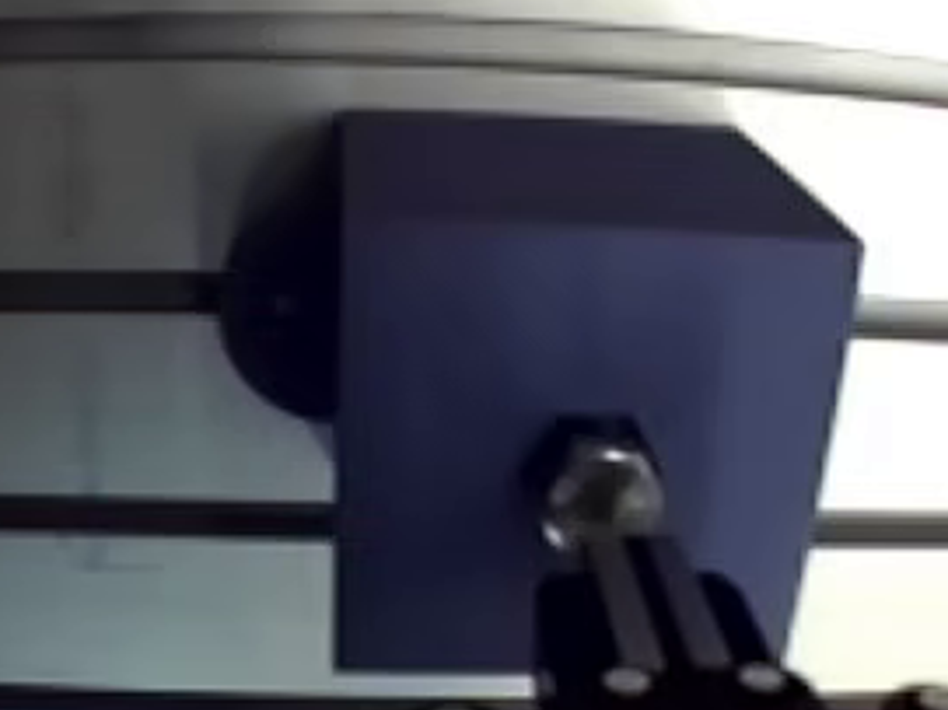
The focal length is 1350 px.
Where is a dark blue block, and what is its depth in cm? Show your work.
Pixel: (596, 267)
Endpoints: (341, 392), (834, 398)
Span in pixels = √((834 - 341)² + (398 - 392)²) = 493 px
Real span ≈ 7.2 cm
Depth = focal length · real span / span in pixels = 1350 · 7.2 / 493 = 19.7 cm
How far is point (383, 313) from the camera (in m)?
0.18
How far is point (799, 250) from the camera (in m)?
0.18
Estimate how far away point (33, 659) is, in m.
0.29
